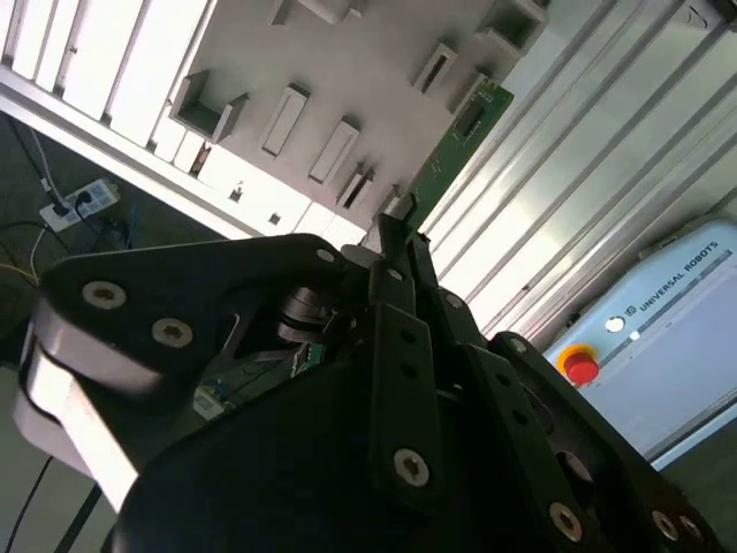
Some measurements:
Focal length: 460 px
Which half of a mirrored copy of this photo contains the socket, left or right? Right.
If you cut out the green strip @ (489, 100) and the socket and pasted them in a row reversing their left-to-right order, which would be leftmost, the green strip or the socket? The green strip.
Should a person facing the camera turn right to look at the green strip? No.
If a lamp at the camera lit two equally pale objects, which would get less light, the socket or the green strip? The socket.
